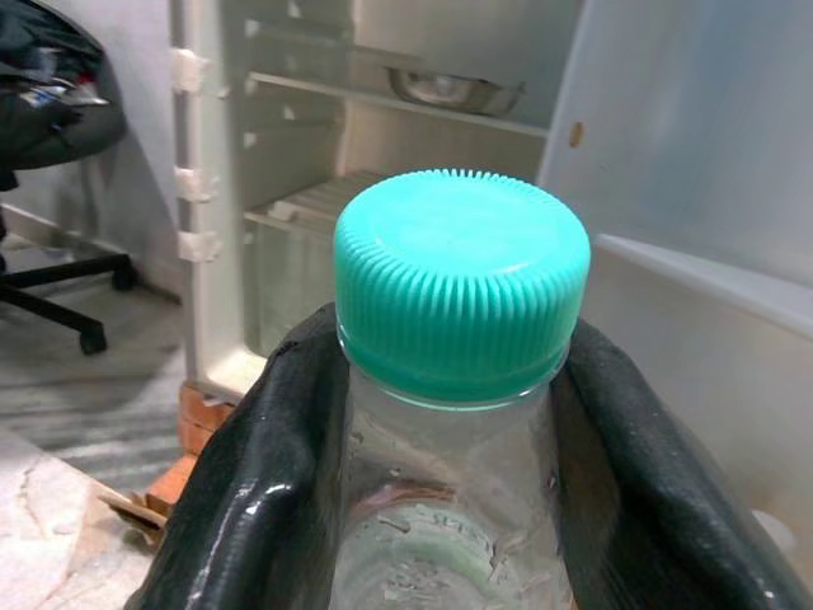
the teal ribbed cap width, estimated: 1.2 inches
